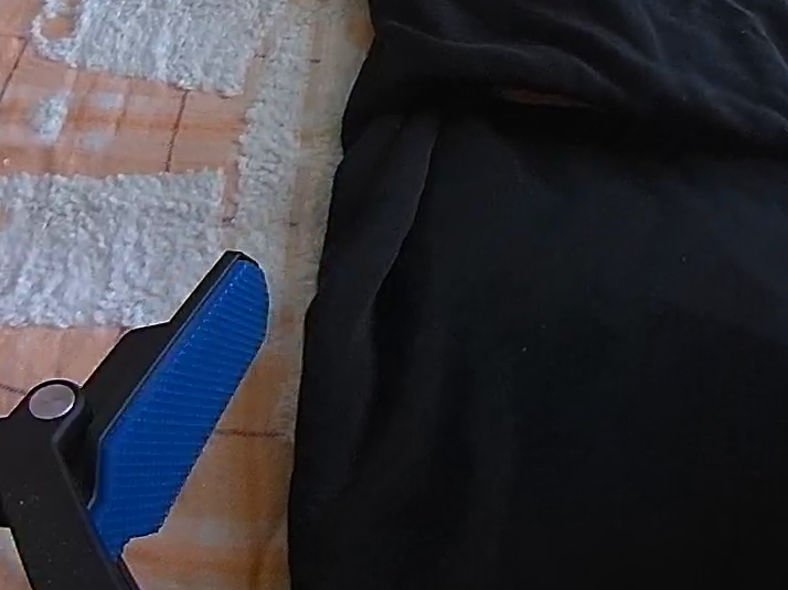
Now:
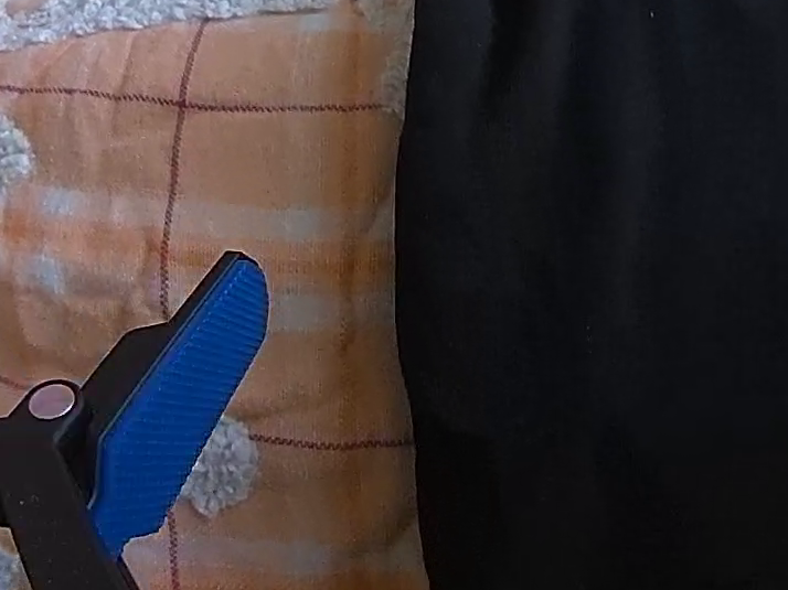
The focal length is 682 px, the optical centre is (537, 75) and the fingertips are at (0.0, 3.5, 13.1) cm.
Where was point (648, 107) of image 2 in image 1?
[512, 446]
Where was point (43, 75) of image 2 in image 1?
out of view
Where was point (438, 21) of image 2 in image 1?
[323, 368]
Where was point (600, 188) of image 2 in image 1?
[463, 522]
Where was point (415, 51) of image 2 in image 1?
[304, 385]
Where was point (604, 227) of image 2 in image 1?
[465, 555]
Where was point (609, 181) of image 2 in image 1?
[471, 516]
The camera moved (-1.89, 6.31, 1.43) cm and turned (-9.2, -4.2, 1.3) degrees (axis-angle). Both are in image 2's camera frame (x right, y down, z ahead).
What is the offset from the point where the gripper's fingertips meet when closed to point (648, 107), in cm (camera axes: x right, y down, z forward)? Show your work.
In image 1: (512, 446)
Lens distortion: too large to triangulate
Depth ≈ 15.9 cm
Right of the camera = (x − centre x) × depth ÷ focal length = (648 − 537) × 15.9 ÷ 682 = 2.6 cm
Down from the camera = (y − centre y) × depth ÷ focal length = (107 − 75) × 15.9 ÷ 682 = 0.7 cm
From the fingertips = (right, down, depth) − fingertips = (2.6, 0.7, 15.9) − (0.0, 3.5, 13.1) = (2.6, -2.8, 2.8) cm
Is that point where the fingertips would close? no
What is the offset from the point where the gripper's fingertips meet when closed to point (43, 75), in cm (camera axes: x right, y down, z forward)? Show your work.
In image 1: out of view, so can't triangulate
Depth ≈ 14.1 cm
Right of the camera ≈ -12.7 cm
Down from the camera ≈ 0.0 cm
From the fingertips = (right, down, depth) − fingertips = (-12.7, 0.0, 14.1) − (0.0, 3.5, 13.1) = (-12.7, -3.5, 1.0) cm
Is that point where the fingertips would close? no
